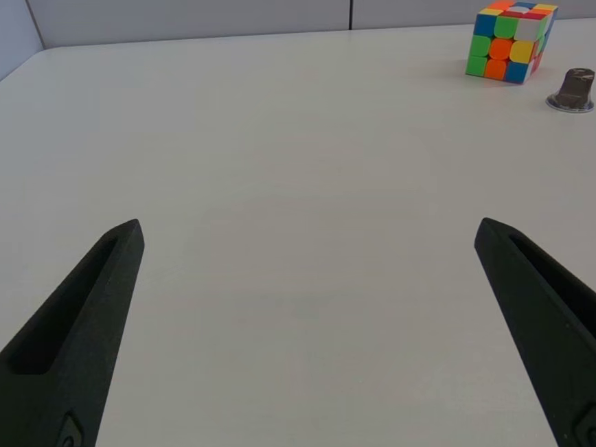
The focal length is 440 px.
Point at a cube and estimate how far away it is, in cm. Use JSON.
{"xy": [514, 23], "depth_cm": 39.3}
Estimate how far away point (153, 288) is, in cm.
24.2
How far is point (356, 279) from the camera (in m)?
0.24
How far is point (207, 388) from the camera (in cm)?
19.4
